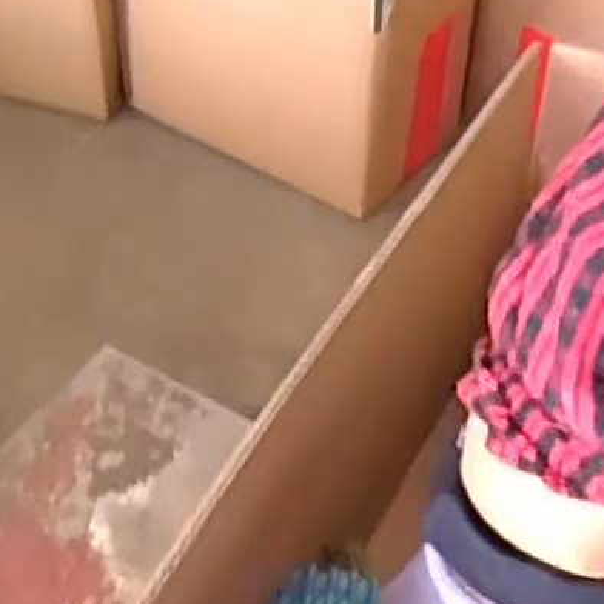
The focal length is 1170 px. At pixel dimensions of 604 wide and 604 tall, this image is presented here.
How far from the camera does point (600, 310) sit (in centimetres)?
31.4

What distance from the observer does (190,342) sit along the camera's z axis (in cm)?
81.1

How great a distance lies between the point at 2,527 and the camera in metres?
0.614

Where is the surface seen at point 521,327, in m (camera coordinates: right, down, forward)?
(0.063, 0.007, 0.353)

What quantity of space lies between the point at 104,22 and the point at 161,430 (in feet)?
1.329

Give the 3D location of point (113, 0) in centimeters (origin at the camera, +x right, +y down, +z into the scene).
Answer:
(-15.2, -24.4, 92.1)

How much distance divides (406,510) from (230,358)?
26.2 centimetres

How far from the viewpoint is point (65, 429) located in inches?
26.36

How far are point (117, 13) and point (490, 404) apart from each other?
665 millimetres

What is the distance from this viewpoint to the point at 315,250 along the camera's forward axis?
0.850 meters

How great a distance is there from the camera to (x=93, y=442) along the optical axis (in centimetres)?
66.1

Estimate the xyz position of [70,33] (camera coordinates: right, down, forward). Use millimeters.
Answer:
(-193, -224, 948)

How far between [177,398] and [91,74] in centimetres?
38.8

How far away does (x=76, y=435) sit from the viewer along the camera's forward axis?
66.7 cm

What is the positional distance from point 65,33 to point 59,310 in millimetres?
279

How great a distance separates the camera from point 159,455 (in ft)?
2.151

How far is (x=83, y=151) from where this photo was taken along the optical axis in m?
1.004
